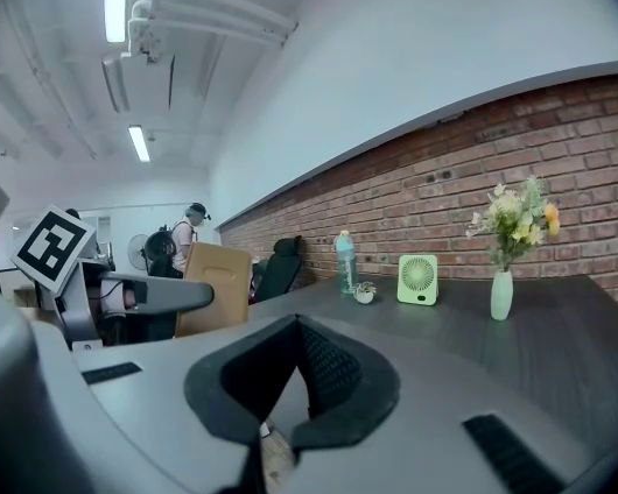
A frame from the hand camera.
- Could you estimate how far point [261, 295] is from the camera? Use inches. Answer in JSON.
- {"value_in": 55}
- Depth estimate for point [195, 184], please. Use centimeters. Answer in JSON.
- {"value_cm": 382}
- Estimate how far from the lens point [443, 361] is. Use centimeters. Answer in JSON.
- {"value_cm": 27}
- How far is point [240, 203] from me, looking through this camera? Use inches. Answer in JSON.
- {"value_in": 86}
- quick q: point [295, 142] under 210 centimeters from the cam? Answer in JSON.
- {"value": true}
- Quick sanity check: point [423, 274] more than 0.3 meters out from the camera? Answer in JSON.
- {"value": true}
